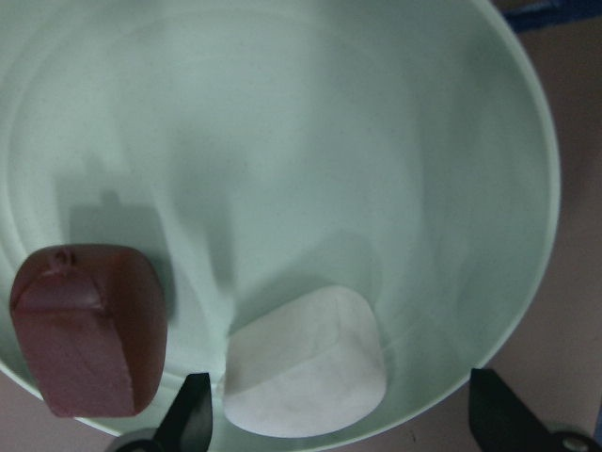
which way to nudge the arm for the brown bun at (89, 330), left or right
Left!

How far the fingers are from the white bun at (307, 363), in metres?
About 0.026 m straight-line.

